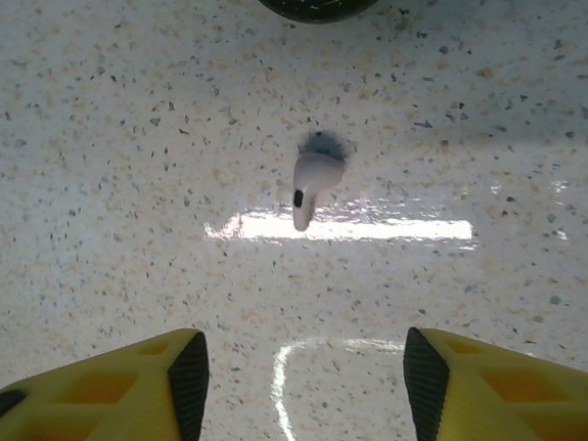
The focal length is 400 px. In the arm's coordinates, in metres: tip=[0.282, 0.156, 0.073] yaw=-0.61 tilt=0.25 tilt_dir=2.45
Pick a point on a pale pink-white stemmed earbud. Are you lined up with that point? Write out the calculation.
Pale pink-white stemmed earbud: at (311, 185)
Going straight down, the gripper lands at: (347, 221)
Offset right in the image ≈ -0.010 m
Offset up in the image ≈ 0.018 m
Image right, in the arm's axes = (cos(yaw), sin(yaw)) = (cos(-0.61), sin(-0.61)) = (0.820, -0.573)
Image up, in the arm's axes = (-sin(yaw), cos(yaw)) = (0.573, 0.820)
Move = offset right × image right + offset up × image up = -0.010 × (0.820, -0.573) + 0.018 × (0.573, 0.820) = (0.002, 0.020) m
Goal = tip + move = (0.282, 0.156) + (0.002, 0.020) = (0.284, 0.176) m
Length of the move = √(0.002² + 0.020²) = 0.02010 m
Lined up (within 0.02 m)? 0.02010 ≥ 0.02, so no
